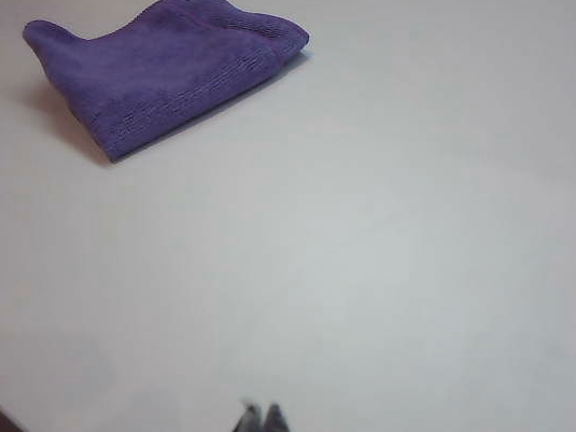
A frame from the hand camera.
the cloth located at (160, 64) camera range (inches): 14.3
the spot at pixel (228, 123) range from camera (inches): 12.6
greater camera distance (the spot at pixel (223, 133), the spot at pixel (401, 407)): spot at pixel (223, 133)
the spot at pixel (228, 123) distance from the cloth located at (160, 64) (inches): 3.3
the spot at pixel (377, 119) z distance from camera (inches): 11.9
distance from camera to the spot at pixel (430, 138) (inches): 11.0
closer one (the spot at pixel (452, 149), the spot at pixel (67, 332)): spot at pixel (67, 332)
